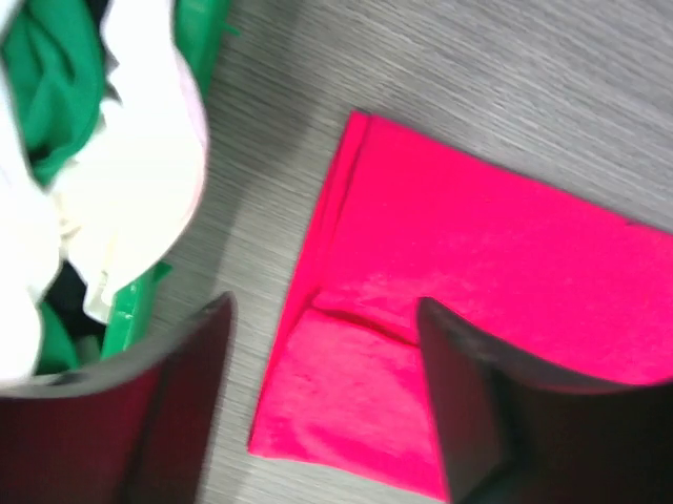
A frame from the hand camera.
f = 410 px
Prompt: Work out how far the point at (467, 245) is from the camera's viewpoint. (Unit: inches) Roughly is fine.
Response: 9 inches

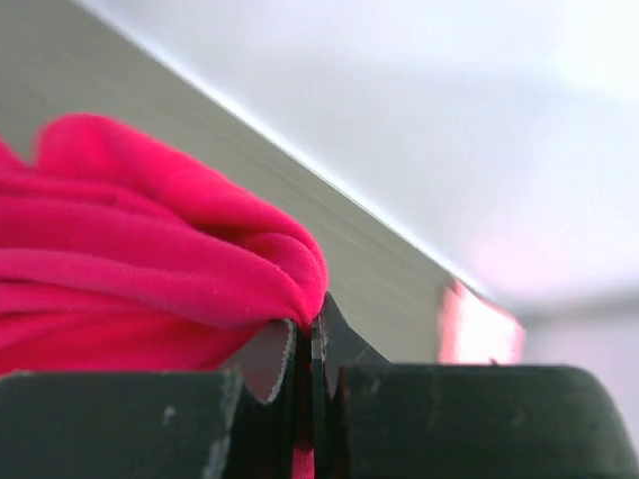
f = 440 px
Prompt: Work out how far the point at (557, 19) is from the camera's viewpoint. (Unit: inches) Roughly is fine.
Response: 19 inches

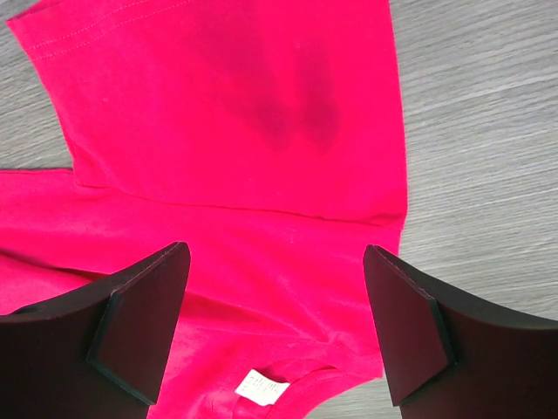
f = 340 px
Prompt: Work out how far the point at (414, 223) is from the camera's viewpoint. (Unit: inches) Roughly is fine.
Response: 8 inches

